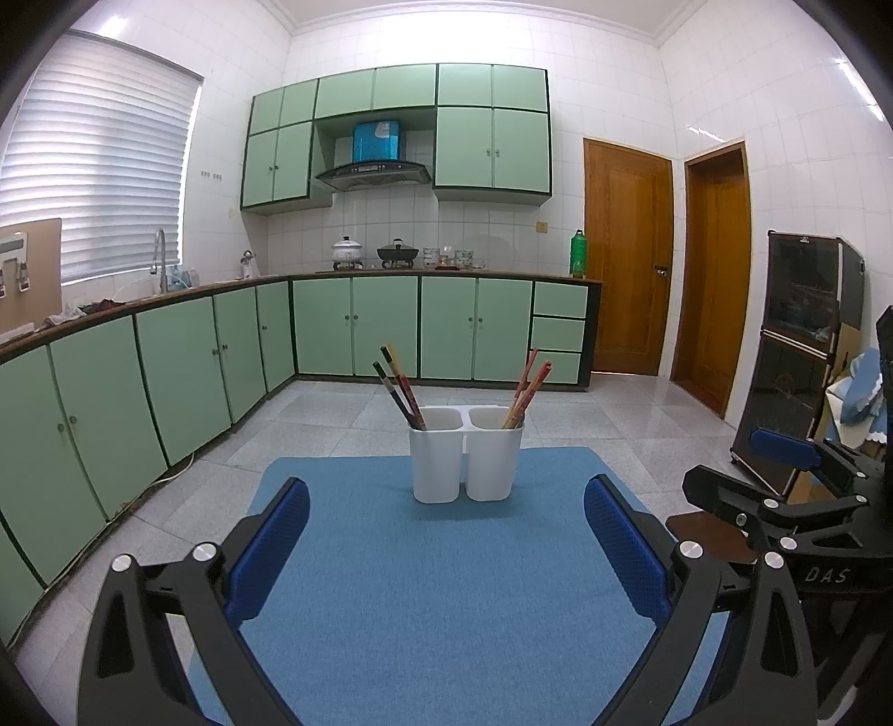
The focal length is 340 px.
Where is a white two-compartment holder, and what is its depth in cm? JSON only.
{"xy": [457, 429], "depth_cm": 41.3}
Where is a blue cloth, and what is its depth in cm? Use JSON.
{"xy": [401, 611], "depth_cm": 28.5}
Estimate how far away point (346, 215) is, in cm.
247.6
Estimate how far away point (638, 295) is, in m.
2.490
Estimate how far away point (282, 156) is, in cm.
193.6
